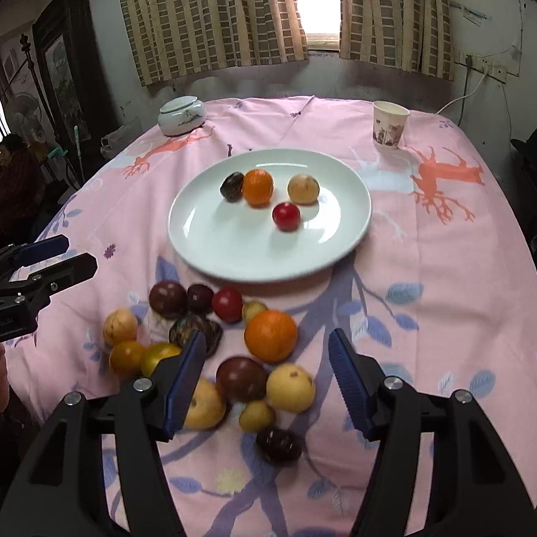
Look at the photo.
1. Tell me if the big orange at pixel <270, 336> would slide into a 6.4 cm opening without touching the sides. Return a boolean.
true
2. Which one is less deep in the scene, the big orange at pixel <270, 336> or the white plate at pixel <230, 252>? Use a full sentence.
Of the big orange at pixel <270, 336> and the white plate at pixel <230, 252>, the camera is closer to the big orange.
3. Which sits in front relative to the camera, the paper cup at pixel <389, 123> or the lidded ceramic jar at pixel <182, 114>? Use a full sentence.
Between the paper cup at pixel <389, 123> and the lidded ceramic jar at pixel <182, 114>, the one that comes first in depth is the paper cup.
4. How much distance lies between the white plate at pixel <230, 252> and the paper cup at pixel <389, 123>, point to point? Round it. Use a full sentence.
The real-world distance between the white plate at pixel <230, 252> and the paper cup at pixel <389, 123> is approximately 36 cm.
